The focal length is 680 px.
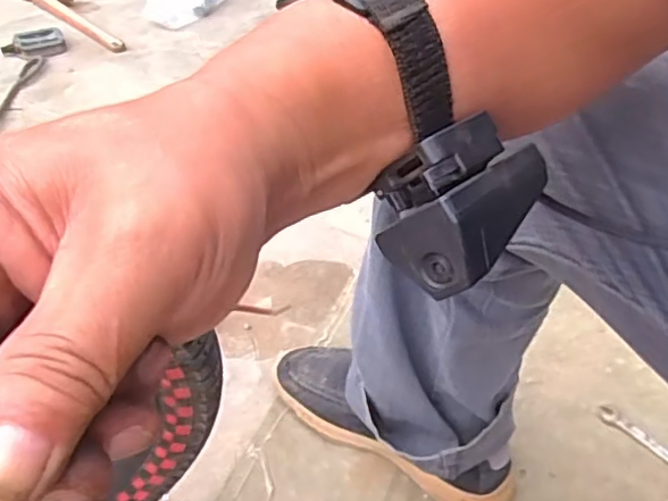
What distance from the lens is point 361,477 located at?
70.2cm

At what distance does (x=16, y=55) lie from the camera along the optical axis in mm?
1228

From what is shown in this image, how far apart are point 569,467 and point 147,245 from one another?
677mm

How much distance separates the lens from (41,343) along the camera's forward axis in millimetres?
137

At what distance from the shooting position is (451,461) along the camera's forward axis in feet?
1.944

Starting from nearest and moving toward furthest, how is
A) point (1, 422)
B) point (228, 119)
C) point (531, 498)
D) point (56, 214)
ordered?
point (1, 422)
point (56, 214)
point (228, 119)
point (531, 498)

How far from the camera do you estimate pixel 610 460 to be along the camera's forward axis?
28.53 inches

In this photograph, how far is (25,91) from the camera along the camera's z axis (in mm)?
1137

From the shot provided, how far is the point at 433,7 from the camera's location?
0.733 feet

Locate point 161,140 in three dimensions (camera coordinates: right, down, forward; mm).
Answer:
(-42, -27, 160)

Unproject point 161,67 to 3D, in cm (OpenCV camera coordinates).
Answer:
(-33.6, -35.7, 129.2)

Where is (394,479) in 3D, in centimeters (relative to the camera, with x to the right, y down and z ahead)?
(6.1, 23.2, 70.2)

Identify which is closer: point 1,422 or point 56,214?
point 1,422

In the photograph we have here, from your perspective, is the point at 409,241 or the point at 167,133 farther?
the point at 409,241

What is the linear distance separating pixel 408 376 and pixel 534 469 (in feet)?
0.753

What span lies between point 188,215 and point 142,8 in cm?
141.1

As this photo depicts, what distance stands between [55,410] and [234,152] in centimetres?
7.5

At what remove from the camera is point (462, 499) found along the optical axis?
26.31 inches

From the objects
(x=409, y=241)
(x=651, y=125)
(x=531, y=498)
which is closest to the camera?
(x=409, y=241)

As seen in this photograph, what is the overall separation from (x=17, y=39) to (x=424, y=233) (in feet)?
4.227

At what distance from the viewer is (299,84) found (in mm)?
196

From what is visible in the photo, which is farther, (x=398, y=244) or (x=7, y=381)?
(x=398, y=244)

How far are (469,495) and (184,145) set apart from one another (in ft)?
1.938
